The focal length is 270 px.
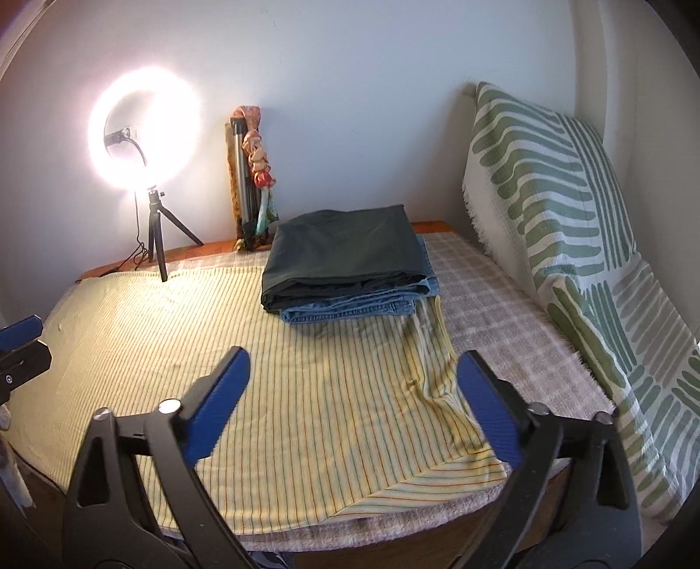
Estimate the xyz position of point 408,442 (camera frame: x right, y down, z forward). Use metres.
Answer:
(0.065, 0.177, 0.253)

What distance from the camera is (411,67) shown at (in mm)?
488

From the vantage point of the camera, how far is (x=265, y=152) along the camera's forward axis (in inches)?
21.90

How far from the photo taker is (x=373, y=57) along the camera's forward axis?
0.462 m

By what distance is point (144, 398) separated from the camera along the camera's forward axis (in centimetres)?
27.4

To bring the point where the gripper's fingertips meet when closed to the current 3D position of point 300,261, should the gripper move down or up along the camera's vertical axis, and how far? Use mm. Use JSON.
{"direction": "up", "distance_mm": 66}

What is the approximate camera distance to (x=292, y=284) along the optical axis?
0.375 metres

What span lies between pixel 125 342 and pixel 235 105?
0.534m

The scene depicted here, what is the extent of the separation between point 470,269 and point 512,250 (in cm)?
11.4

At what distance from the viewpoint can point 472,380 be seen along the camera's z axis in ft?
0.293

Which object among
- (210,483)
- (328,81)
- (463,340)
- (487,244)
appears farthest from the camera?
(487,244)

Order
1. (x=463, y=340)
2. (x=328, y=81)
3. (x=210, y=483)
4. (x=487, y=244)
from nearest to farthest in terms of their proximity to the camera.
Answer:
(x=210, y=483) < (x=463, y=340) < (x=328, y=81) < (x=487, y=244)

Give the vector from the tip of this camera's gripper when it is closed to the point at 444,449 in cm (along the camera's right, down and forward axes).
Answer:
(10.4, 14.9, 11.2)

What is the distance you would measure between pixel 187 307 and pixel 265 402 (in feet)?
0.858

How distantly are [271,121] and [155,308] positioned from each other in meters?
0.465

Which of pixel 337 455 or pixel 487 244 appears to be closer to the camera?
pixel 337 455

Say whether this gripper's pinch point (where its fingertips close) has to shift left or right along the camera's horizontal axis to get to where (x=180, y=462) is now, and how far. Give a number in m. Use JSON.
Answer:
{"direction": "left", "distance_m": 0.041}

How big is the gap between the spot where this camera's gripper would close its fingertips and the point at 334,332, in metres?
0.266

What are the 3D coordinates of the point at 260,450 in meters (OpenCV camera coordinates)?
(-0.097, 0.187, 0.244)

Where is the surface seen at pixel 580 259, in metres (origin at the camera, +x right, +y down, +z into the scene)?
(0.530, -0.046, 0.452)

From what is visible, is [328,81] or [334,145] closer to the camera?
[328,81]

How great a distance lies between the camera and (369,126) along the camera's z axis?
0.568 meters

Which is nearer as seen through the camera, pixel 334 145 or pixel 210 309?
pixel 210 309

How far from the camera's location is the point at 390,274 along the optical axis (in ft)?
1.208

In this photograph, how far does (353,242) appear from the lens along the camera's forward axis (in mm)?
448

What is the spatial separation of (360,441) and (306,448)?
0.060 metres

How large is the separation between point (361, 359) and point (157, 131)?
64.9 centimetres
